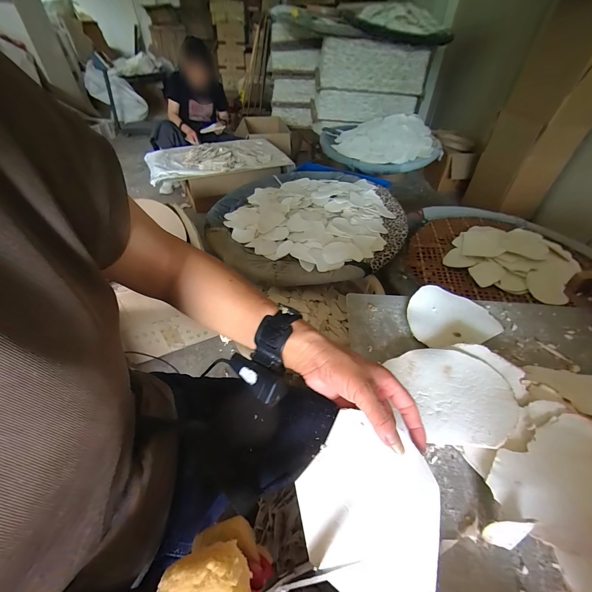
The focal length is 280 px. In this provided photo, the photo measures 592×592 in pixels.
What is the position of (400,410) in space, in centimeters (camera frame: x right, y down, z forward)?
(11.1, 12.2, 29.9)

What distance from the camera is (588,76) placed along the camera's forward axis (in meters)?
1.08

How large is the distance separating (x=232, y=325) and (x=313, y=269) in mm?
711

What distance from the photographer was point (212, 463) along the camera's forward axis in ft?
1.19

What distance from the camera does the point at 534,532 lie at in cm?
27.1

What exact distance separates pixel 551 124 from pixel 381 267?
1090 mm

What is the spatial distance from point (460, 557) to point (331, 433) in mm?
182

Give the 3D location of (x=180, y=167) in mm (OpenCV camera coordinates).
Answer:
(-768, -858, 1877)

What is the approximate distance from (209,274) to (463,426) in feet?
1.17

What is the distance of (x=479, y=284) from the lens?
95.8 centimetres

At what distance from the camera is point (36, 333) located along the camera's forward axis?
0.523ft

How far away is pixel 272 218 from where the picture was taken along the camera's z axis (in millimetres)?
1253

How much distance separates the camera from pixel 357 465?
0.27m

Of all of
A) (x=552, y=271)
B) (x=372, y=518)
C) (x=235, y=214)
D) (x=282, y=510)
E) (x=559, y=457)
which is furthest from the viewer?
(x=235, y=214)

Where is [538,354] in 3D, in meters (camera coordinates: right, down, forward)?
(0.387, 0.094, 0.450)

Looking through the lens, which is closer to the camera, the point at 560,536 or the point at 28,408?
the point at 28,408

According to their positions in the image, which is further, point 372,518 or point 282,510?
point 282,510

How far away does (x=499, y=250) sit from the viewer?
985 millimetres

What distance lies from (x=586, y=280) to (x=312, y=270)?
0.69m

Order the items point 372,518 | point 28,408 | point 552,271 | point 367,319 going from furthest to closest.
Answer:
1. point 552,271
2. point 367,319
3. point 372,518
4. point 28,408

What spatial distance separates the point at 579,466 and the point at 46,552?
18.53 inches

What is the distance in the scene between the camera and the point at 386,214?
1.27 metres

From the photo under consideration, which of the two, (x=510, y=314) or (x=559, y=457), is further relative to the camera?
(x=510, y=314)
